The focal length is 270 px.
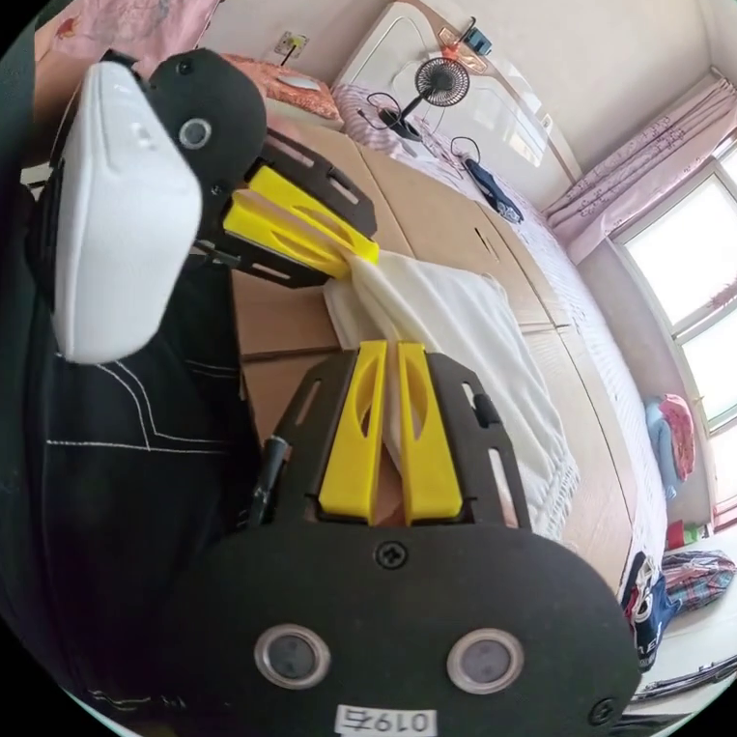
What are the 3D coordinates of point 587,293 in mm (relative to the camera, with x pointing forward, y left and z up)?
(2121, -2221, 726)

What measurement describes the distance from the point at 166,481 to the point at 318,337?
228 millimetres

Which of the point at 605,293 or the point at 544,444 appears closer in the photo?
the point at 544,444

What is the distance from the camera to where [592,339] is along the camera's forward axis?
138.0cm

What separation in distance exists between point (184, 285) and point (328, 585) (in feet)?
1.146

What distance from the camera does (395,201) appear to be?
23.86 inches

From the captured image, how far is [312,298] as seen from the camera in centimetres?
35.2

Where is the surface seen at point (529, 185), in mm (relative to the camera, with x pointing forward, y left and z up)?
(2014, -1595, 1807)

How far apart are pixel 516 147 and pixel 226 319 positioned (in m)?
2.587

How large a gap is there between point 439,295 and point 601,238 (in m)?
3.235

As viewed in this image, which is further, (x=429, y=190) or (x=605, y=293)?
(x=605, y=293)

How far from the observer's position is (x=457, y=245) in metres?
0.684

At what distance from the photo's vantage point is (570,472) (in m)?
0.347

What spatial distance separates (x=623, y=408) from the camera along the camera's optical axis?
4.028 ft

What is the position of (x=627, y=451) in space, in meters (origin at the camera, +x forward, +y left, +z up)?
(0.886, -1.203, -0.431)

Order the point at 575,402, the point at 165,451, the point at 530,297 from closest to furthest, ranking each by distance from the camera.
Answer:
the point at 165,451 < the point at 575,402 < the point at 530,297

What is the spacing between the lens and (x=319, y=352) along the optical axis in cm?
32.5

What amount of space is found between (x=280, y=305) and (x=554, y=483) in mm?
442

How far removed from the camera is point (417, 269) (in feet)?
1.210

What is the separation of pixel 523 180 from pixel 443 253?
2.373 metres

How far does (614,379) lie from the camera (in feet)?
4.501

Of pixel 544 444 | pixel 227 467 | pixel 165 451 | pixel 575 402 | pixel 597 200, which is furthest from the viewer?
pixel 597 200

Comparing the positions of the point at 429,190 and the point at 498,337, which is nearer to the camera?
the point at 498,337
